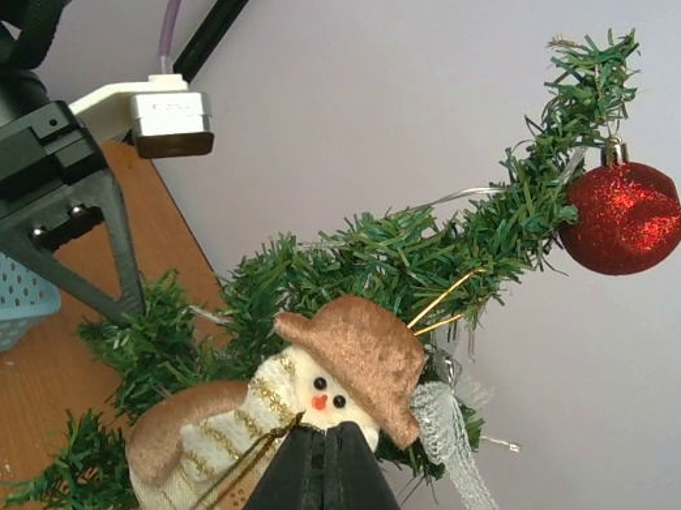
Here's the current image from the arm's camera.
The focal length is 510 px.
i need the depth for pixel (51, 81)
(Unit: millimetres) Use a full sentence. From where the picture was taken, pixel (51, 81) is about 780 mm away.
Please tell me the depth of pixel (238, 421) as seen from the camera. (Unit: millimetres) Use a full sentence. Pixel (238, 421) appears at a camera distance of 167 mm.
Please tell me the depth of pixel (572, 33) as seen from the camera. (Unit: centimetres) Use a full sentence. Pixel (572, 33) sits 58 cm from the camera.
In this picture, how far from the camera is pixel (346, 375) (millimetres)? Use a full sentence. In this image, the depth of pixel (346, 375) is roughly 177 mm.
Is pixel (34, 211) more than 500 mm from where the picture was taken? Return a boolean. False
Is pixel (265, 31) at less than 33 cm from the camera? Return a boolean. False
